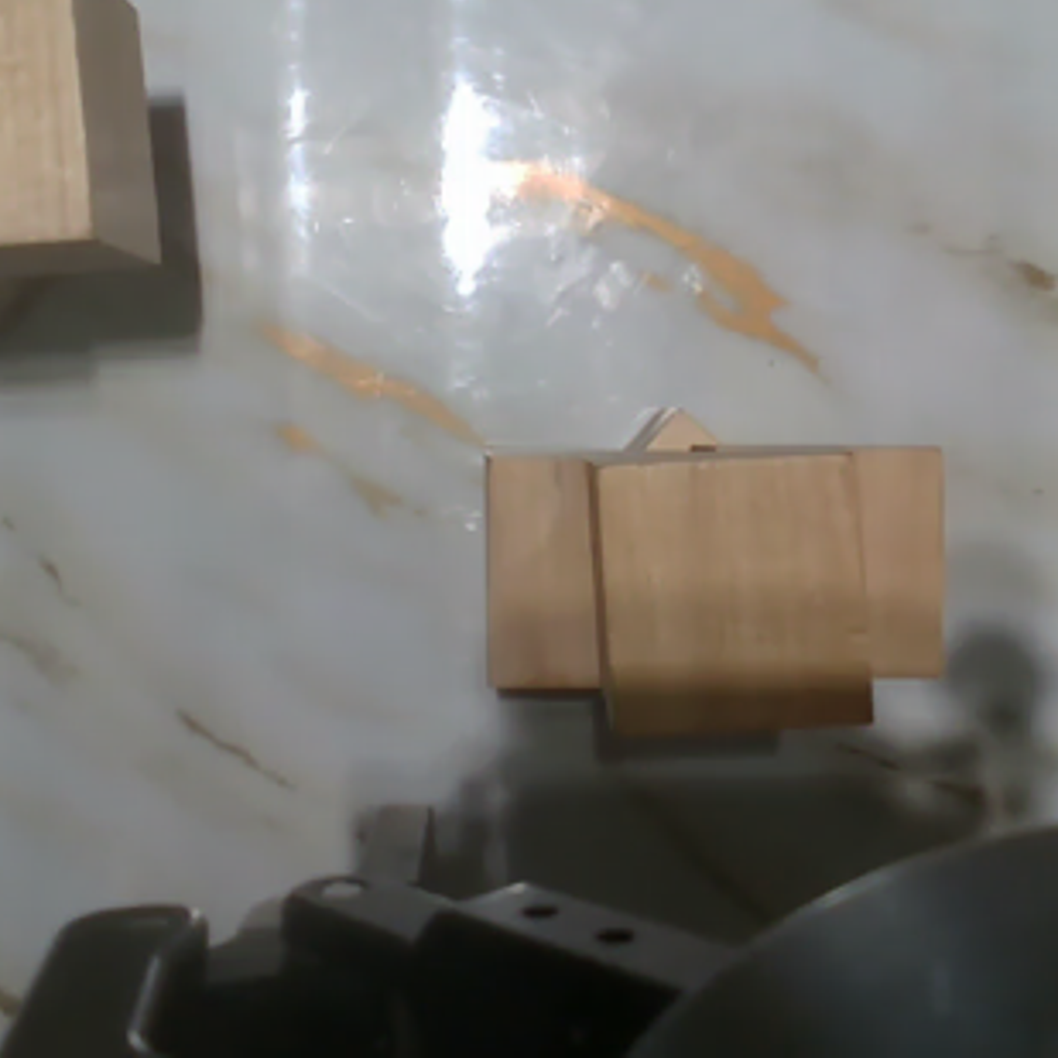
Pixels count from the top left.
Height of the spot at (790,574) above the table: 14.3 centimetres
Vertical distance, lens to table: 42.7 centimetres
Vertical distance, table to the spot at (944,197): 0.0 centimetres
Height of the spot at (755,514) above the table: 14.3 centimetres
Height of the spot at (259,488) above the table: 0.0 centimetres
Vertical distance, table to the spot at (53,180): 11.5 centimetres
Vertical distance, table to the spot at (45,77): 11.4 centimetres
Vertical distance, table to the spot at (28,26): 11.4 centimetres
